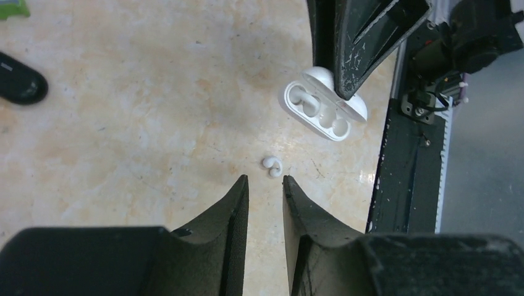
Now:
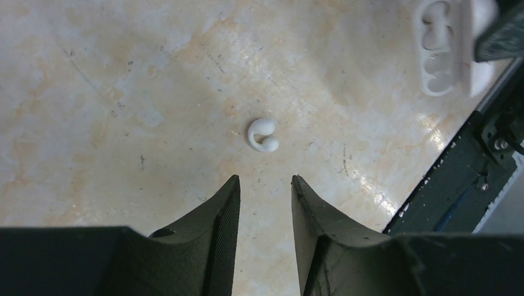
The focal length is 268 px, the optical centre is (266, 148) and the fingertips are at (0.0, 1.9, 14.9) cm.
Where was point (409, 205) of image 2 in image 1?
[379, 178]
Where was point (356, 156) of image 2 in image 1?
[324, 163]
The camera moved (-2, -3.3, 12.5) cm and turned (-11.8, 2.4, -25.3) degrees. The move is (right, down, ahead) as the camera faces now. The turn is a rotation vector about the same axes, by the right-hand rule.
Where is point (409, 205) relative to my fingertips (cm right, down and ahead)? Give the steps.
In image 1: (379, 178)
Lens distortion: small
Corrected for the turn = (379, 178) rotated by (11.8, -2.4, 25.3) degrees = (353, 166)
Disparity in x = 353 − 409 = -56 px
Pixels from centre = 353 − 266 = 87 px
Depth = (focal length × move right − pixels from centre × move ahead) ÷ disparity = (268 × (-2) − 87 × 12.5) ÷ (-56) = (-536 − 1087.5) ÷ (-56) = -1623.5 ÷ (-56) = 29.0 cm
Right of the camera ≈ 15.6 cm
Down from the camera ≈ 6.3 cm
Offset = (right, down, depth) − fingertips = (15.6, 6.3, 29.0) − (0.0, 1.9, 14.9) = (15.6, 4.4, 14.1) cm
Between the fingers? no
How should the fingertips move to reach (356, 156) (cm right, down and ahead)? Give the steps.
In image 1: (324, 163)
Lens distortion: small
Corrected for the turn = (324, 163) rotated by (11.8, -2.4, 25.3) degrees = (313, 130)
Disparity in x = 313 − 356 = -43 px
Pixels from centre = 313 − 266 = 47 px
Depth = (focal length × move right − pixels from centre × move ahead) ÷ disparity = (268 × (-2) − 47 × 12.5) ÷ (-43) = (-536 − 587.5) ÷ (-43) = -1123.5 ÷ (-43) = 26.1 cm
Right of the camera = (x − centre x) × depth ÷ focal length = (356 − 266) × 26.1 ÷ 268 = 8.8 cm
Down from the camera = (y − centre y) × depth ÷ focal length = (156 − 148) × 26.1 ÷ 268 = 0.8 cm
Offset = (right, down, depth) − fingertips = (8.8, 0.8, 26.1) − (0.0, 1.9, 14.9) = (8.8, -1.1, 11.2) cm
Between the fingers? no
